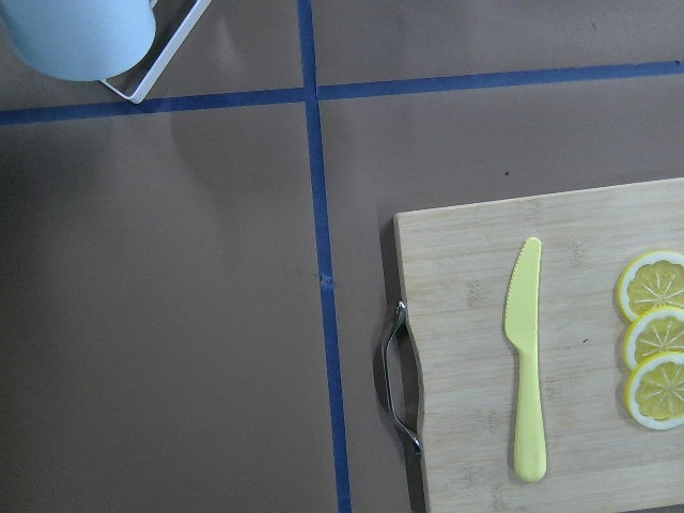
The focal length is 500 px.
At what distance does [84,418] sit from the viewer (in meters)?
0.36

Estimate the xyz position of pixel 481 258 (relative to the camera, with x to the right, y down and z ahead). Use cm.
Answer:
(9.8, -0.1, 35.2)

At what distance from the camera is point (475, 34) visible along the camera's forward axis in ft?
1.17

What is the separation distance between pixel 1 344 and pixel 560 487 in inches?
16.55

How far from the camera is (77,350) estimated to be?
1.182ft

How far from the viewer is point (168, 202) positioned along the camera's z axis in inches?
14.07

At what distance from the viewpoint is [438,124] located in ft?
1.18

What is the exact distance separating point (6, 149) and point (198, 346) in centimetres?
19.5

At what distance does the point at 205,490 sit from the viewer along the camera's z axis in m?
0.37

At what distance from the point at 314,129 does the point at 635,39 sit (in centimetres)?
24.1

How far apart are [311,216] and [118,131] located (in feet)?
0.49

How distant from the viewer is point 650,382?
0.35m

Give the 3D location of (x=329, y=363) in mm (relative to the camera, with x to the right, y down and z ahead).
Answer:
(-9, 77, 366)

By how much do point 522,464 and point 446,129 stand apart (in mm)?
248

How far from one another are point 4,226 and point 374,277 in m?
0.27

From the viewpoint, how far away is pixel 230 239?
360 millimetres

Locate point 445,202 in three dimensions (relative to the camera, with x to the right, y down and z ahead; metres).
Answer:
(0.075, -0.041, 0.362)

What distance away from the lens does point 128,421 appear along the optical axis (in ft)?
1.20
